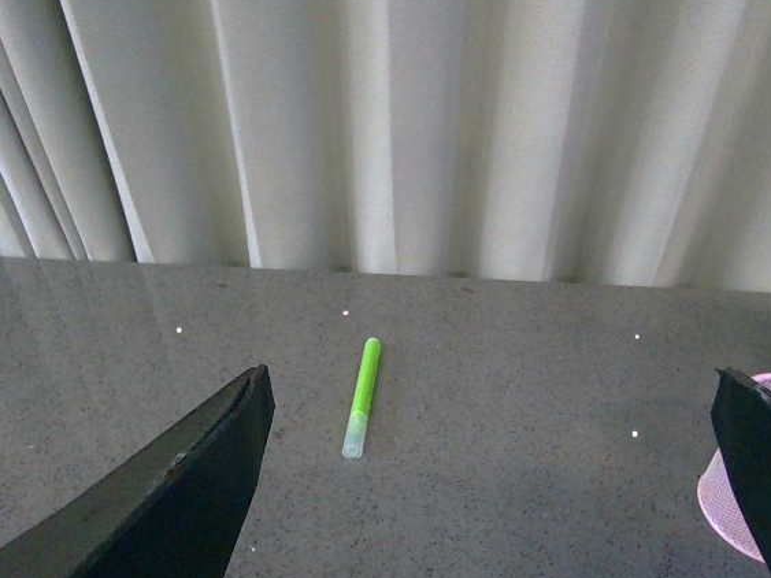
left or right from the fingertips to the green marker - Left
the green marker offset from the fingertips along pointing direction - 234 mm
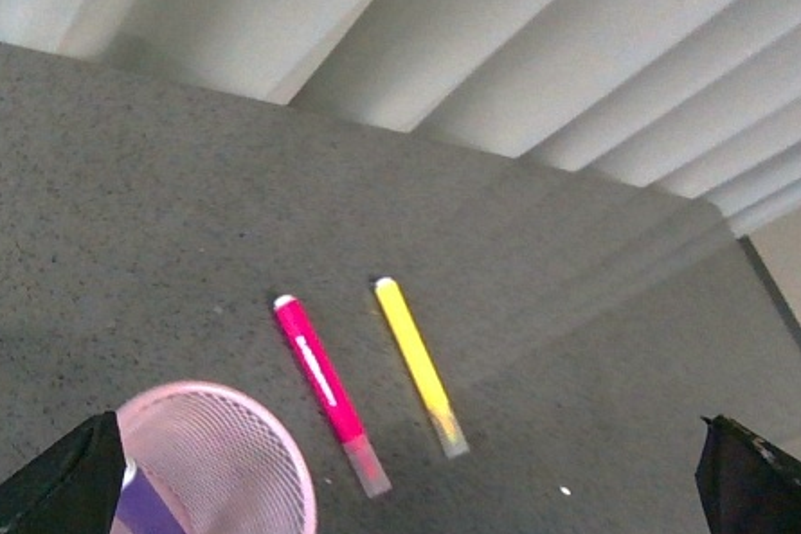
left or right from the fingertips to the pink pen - Left
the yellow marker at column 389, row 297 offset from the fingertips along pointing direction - 366 mm
